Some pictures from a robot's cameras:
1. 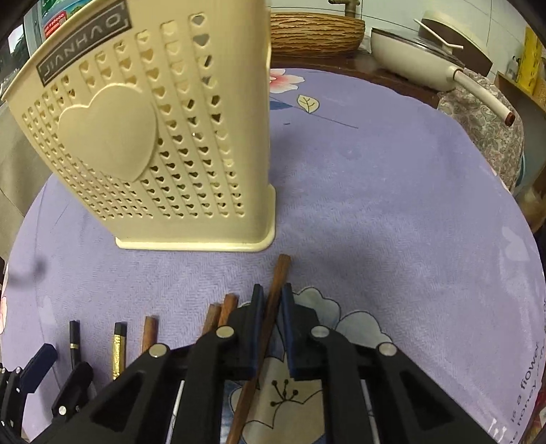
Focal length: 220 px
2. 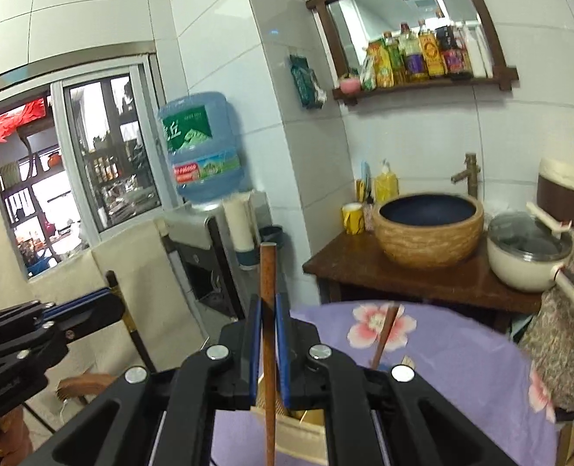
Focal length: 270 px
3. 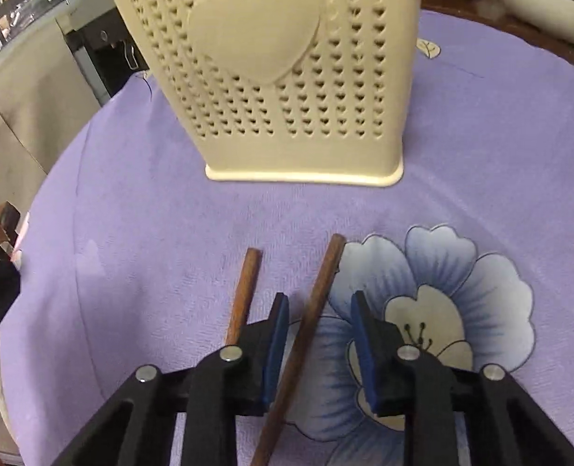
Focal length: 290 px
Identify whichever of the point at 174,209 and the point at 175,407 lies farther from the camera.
point at 174,209
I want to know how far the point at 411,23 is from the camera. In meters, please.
0.078
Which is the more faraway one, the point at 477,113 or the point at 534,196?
point at 477,113
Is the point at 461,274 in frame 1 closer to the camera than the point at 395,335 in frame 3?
no
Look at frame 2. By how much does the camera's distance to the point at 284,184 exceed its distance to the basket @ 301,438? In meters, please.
0.657
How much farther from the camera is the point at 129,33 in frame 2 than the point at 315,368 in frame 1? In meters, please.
0.703
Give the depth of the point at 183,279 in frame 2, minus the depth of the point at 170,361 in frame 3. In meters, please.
0.971
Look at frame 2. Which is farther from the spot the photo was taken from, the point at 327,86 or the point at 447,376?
point at 327,86
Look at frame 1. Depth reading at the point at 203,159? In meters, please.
0.084
